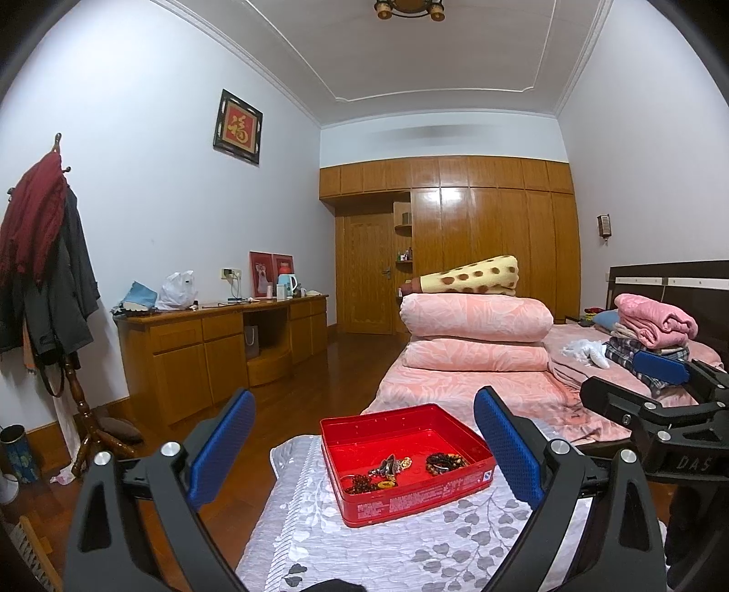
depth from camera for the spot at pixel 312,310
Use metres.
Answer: 2.8 m
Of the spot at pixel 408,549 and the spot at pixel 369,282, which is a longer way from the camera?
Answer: the spot at pixel 369,282
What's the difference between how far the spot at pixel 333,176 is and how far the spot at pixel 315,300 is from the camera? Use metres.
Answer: 0.8 m
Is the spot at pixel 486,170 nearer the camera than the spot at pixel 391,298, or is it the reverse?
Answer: the spot at pixel 486,170
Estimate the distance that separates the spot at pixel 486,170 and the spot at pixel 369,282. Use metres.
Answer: 2.3 m
